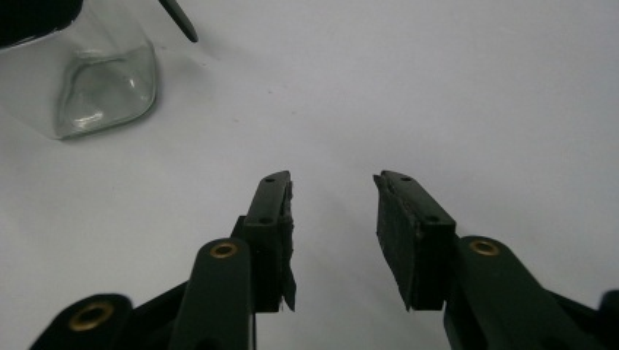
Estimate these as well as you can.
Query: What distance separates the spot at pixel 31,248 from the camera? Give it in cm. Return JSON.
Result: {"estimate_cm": 16.3}
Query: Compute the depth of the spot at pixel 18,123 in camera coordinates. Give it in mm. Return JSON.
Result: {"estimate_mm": 200}
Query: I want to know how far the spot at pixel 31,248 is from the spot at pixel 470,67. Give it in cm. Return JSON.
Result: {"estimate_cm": 26.0}
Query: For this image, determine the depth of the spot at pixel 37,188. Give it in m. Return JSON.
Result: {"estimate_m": 0.178}
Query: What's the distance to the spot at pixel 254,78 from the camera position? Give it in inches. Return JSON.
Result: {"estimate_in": 7.8}
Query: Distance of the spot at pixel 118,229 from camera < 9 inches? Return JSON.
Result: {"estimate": true}
